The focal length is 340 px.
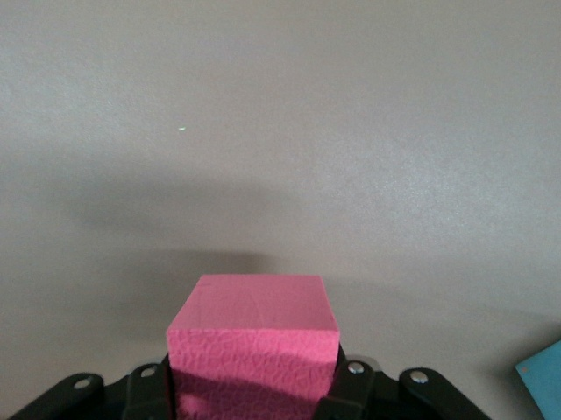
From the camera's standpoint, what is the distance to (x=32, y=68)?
0.220 metres

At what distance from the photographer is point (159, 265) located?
0.756 ft

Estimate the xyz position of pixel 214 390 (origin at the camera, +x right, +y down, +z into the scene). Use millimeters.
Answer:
(-23, 60, 113)

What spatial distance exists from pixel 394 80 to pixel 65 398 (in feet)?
0.759

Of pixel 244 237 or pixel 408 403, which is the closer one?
pixel 408 403

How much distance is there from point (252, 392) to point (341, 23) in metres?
0.216

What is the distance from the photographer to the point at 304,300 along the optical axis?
0.441 ft

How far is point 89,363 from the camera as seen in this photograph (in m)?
0.236

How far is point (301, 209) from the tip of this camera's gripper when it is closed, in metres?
0.091

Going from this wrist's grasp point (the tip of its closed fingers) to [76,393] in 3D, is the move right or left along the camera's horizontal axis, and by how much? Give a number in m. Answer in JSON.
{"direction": "left", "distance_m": 0.051}

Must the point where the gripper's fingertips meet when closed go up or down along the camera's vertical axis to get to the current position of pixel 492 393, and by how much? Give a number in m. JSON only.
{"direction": "down", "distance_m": 0.069}

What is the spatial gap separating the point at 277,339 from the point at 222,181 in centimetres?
13.7

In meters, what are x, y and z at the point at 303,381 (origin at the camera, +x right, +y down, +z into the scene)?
(0.007, 0.057, 0.113)

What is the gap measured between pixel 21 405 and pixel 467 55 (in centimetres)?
38.8

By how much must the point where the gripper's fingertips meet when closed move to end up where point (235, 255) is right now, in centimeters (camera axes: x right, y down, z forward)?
(-2.1, -3.0, 6.6)

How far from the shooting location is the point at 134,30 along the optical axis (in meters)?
0.218

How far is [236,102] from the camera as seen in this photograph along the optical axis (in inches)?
8.73

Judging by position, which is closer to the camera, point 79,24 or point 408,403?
point 408,403

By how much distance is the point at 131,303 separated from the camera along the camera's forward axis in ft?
0.762

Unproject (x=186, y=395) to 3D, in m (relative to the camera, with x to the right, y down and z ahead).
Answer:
(-0.032, 0.062, 0.113)

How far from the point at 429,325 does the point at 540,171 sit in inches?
5.03

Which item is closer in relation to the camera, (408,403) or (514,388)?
(408,403)

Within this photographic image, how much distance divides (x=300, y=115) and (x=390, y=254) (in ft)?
0.364

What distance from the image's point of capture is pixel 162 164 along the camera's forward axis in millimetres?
225

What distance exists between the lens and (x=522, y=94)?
0.222m
